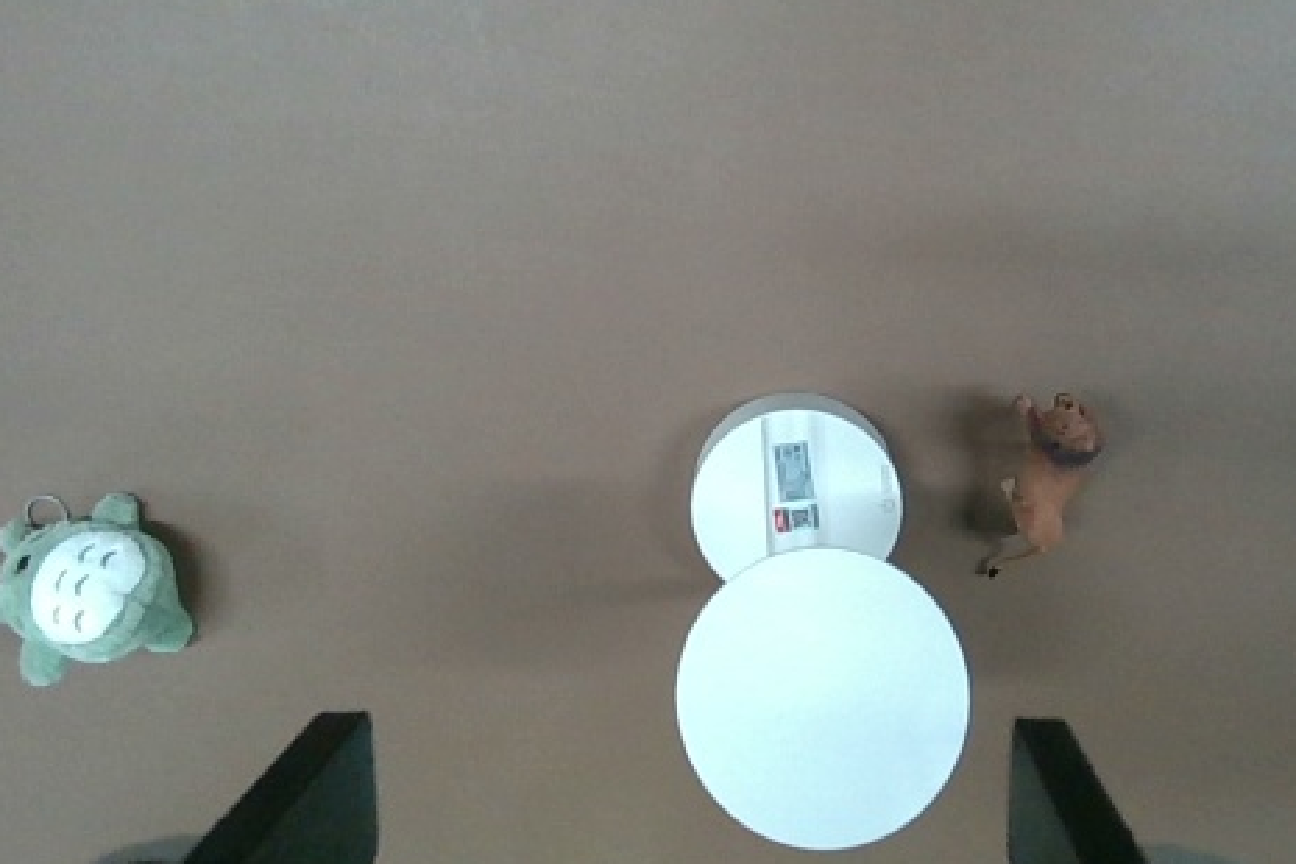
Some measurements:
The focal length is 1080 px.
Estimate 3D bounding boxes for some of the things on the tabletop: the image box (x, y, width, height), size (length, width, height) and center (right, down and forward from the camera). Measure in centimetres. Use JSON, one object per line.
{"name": "brown dog figurine", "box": [981, 393, 123, 184], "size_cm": [12.4, 3.0, 7.4], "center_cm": [21.6, 3.5, 58.0]}

